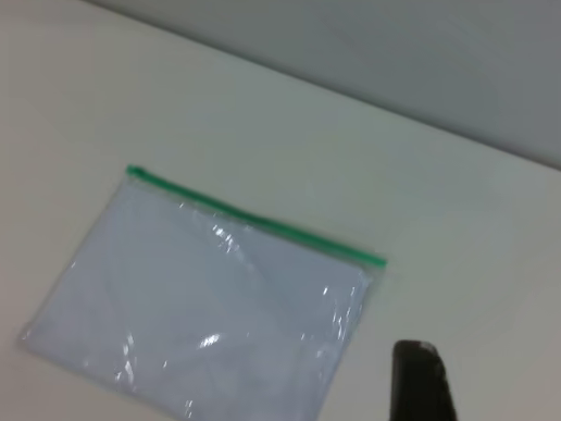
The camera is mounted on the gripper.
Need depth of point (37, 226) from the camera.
About 75.4 cm.
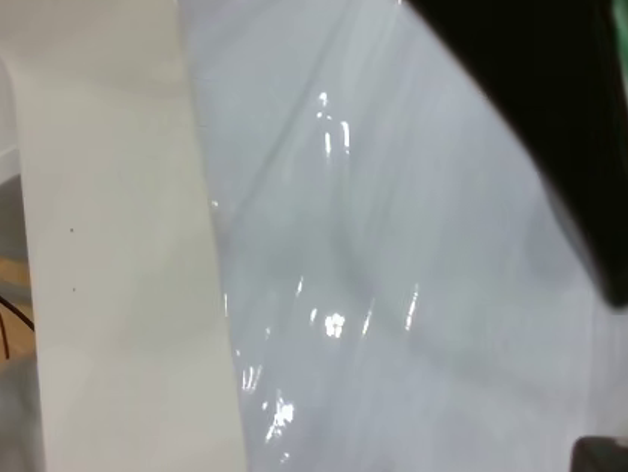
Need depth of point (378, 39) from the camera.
About 31.6 cm.
